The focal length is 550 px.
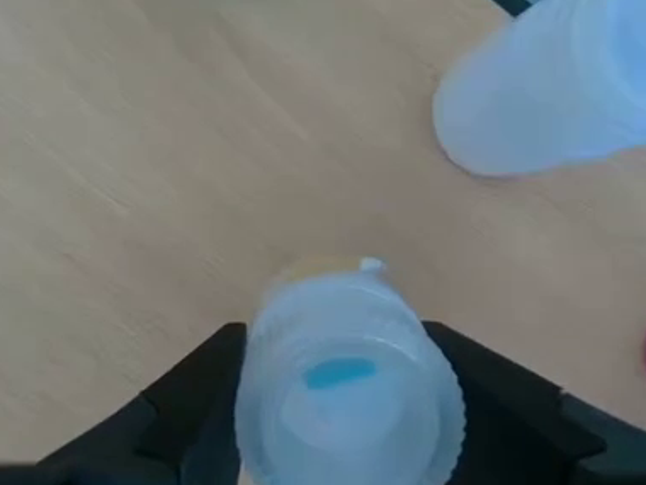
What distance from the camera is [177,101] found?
13.7 cm

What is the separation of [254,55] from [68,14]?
0.046 m

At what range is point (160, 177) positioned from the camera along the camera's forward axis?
0.137m

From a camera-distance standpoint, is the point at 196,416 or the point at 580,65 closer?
the point at 196,416

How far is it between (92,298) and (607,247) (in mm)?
139

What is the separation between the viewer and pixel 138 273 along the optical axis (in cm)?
13.6

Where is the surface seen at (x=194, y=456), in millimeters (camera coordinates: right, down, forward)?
(-15, 26, 64)

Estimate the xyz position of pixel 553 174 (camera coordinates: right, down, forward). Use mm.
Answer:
(62, -18, 155)

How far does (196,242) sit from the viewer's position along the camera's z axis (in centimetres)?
13.9

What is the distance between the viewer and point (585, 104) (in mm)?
97

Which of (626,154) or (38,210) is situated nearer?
(38,210)

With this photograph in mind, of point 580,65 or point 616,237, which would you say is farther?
point 616,237

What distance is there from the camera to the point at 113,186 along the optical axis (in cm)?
13.5

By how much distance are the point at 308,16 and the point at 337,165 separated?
3.9 centimetres

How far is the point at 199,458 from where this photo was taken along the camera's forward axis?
67 millimetres

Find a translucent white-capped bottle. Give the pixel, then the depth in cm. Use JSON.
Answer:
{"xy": [342, 417], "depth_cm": 7.9}

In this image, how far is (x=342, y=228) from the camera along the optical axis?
14.5 cm

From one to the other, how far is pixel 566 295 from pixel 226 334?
102 millimetres
